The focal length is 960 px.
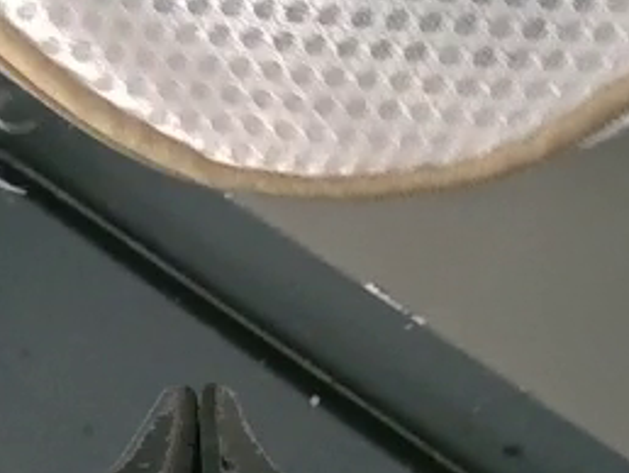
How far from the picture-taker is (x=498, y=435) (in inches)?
11.71

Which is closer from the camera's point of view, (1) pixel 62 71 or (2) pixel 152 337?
(1) pixel 62 71

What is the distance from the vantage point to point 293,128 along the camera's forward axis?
0.148 m

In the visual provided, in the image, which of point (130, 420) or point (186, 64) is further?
point (130, 420)

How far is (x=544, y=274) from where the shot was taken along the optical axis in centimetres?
27.9

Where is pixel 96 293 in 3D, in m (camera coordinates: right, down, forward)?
(-0.078, 0.020, 0.335)

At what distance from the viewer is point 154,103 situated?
14.7 centimetres

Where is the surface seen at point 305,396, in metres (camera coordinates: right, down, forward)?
(-0.003, 0.052, 0.311)

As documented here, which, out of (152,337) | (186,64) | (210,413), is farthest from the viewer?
(152,337)

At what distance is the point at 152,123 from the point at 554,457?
0.192 metres

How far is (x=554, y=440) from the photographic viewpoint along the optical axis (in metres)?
0.289

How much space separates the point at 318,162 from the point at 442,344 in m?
0.160

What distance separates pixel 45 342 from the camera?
34.4cm

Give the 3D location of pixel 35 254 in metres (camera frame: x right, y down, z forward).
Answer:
(-0.103, 0.007, 0.343)

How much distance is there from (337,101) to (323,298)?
0.561ft

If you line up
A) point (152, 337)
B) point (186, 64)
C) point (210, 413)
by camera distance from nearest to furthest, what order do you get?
point (210, 413) < point (186, 64) < point (152, 337)

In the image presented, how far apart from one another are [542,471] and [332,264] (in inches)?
3.51

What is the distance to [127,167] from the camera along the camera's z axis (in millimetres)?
337

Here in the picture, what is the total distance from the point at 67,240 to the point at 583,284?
0.176m

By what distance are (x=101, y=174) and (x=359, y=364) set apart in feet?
0.379

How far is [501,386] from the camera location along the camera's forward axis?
0.959ft

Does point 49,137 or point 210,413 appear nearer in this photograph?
point 210,413

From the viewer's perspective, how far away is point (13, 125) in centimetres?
35.3
